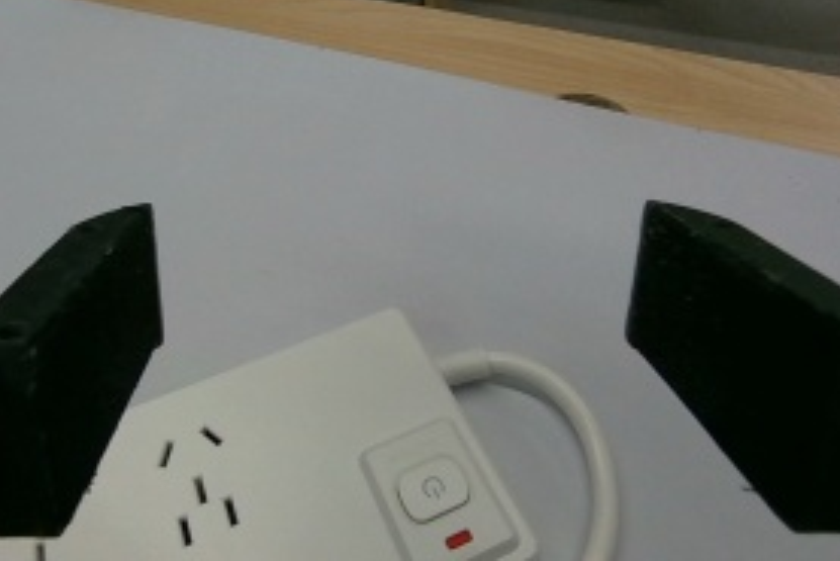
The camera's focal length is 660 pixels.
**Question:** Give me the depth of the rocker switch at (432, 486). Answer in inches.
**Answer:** 6.8 inches.

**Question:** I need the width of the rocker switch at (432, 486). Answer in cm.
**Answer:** 1.8 centimetres.

